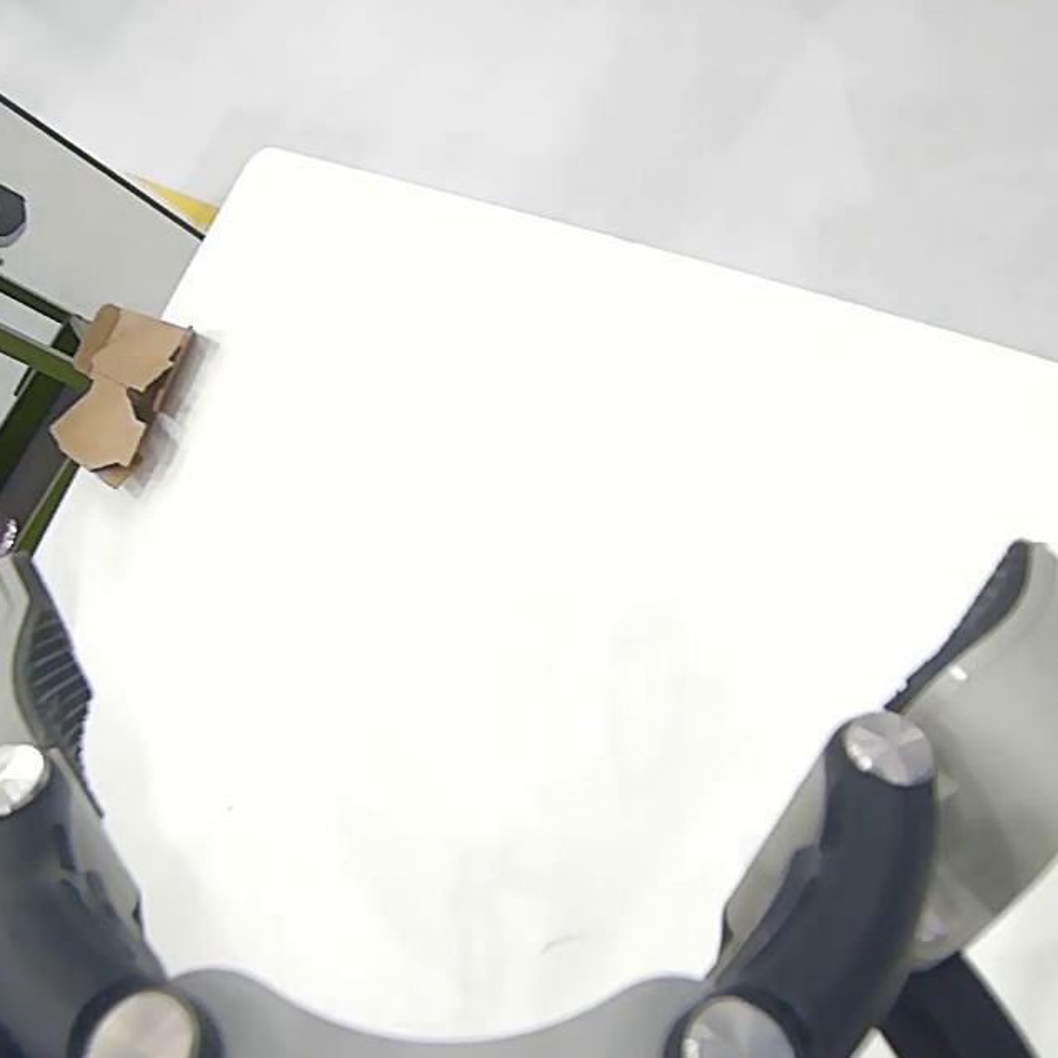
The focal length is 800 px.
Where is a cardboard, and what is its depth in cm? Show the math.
Location: (133, 356)
Opposite edges: (82, 465), (147, 316)
Span in the image = √((147 - 82)² + (465 - 316)²) = 163 px
Physical span ≈ 14.3 cm
Distance from the camera = focal length · physical span / span in the image = 800 · 14.3 / 163 = 70.2 cm
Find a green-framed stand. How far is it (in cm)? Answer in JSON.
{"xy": [22, 478], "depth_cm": 130.3}
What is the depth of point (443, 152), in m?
1.67
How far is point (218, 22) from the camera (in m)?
2.69
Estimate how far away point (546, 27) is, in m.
1.60
